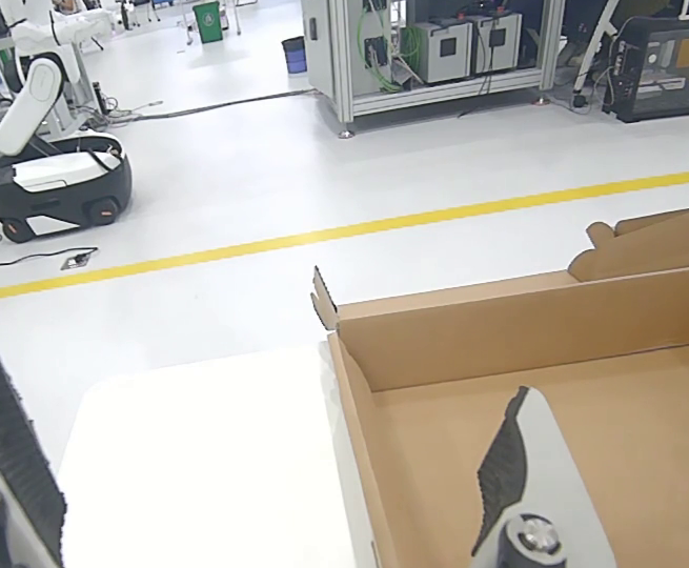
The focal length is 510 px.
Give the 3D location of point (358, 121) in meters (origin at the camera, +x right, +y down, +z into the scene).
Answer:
(0.069, -0.957, 3.227)

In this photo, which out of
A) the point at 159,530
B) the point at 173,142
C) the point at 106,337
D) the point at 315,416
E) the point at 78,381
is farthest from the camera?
the point at 173,142

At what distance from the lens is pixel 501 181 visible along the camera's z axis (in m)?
2.39

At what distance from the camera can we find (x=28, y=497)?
8.1 cm

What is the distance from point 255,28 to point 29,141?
4589mm

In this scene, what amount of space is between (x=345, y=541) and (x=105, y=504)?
0.596 feet

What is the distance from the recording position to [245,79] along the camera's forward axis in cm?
446.7

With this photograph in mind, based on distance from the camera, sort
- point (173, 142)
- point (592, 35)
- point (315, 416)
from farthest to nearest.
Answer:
1. point (173, 142)
2. point (592, 35)
3. point (315, 416)

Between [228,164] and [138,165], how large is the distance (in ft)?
2.08

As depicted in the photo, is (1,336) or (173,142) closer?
(1,336)

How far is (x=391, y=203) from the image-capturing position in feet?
7.60

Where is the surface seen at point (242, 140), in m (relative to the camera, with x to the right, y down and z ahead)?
(-0.634, -0.888, 3.220)

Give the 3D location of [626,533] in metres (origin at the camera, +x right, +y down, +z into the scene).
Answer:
(0.167, 0.147, 0.303)

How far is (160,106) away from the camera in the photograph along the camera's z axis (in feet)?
13.45

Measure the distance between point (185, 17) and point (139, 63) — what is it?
45.95 inches

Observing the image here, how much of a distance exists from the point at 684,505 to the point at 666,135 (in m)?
2.78

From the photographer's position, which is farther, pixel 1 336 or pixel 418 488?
pixel 1 336

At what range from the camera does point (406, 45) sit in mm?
3146

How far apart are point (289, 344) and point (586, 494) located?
1513 millimetres

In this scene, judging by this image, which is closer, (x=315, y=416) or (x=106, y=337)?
(x=315, y=416)

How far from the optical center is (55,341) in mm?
1657

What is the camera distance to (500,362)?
430 millimetres

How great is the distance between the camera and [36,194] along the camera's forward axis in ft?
7.35
